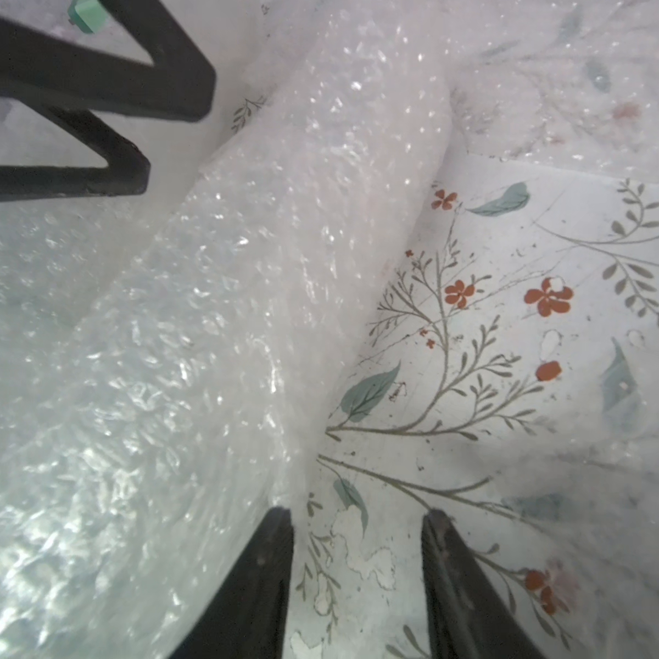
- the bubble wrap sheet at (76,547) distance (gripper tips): 7 centimeters
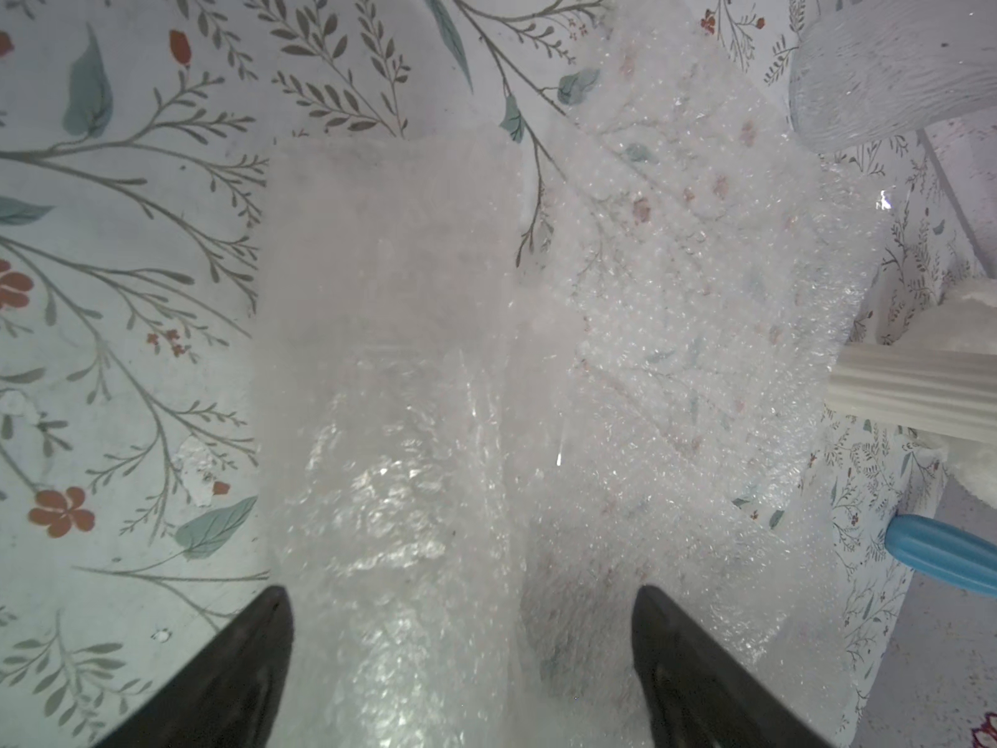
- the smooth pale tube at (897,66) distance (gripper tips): 38 centimeters
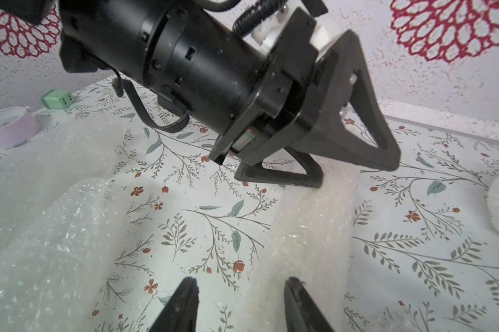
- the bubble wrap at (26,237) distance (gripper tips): 19 centimeters
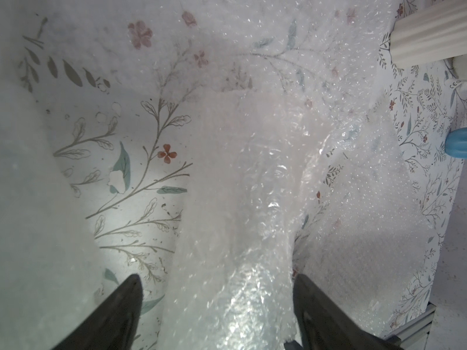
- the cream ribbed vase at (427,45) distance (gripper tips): 34 centimeters
